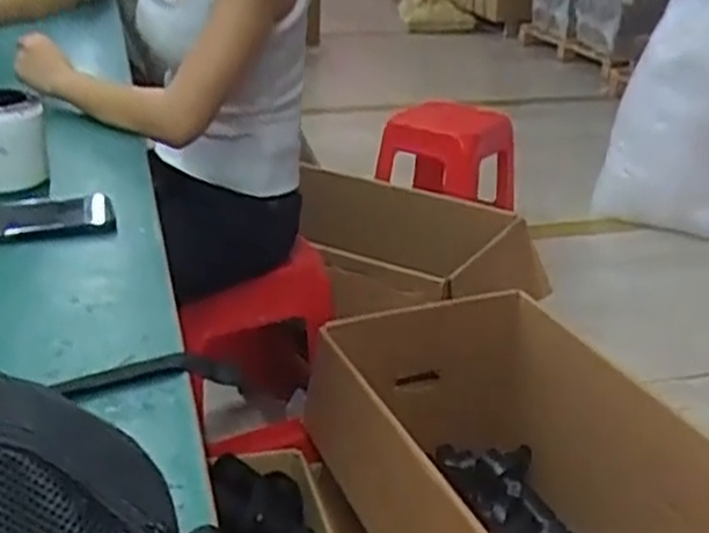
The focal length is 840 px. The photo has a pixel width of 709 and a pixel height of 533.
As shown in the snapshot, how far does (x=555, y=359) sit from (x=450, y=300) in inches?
8.81

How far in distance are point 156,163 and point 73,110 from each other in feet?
0.581

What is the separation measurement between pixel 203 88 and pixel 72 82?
23.4 cm

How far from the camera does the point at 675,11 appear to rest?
82.50 inches

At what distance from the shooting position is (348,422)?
135.6cm

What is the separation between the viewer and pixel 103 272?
731mm

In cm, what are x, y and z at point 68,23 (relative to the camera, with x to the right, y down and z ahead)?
(-82.0, -69.7, 239.1)

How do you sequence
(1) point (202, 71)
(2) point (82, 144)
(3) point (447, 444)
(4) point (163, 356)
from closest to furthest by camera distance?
(4) point (163, 356)
(2) point (82, 144)
(1) point (202, 71)
(3) point (447, 444)

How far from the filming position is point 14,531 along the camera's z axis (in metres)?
0.397

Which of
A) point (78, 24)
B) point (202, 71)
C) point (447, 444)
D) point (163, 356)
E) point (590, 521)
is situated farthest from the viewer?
point (78, 24)

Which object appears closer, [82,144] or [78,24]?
[82,144]

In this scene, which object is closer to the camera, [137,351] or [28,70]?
[137,351]

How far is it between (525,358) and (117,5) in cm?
159.6

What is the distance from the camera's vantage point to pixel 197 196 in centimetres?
128.0

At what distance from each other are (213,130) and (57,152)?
240mm

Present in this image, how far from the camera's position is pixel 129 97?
4.038 ft

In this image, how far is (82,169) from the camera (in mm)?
1020

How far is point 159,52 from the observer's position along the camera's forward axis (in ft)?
4.281

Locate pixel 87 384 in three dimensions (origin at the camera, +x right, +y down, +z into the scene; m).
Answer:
(-0.184, 0.081, 0.571)

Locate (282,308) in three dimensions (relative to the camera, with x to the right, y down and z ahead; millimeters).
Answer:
(-126, 73, 1449)

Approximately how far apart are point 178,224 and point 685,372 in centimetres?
144.4

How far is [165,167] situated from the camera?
130.4 centimetres

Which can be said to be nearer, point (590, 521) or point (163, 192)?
point (163, 192)
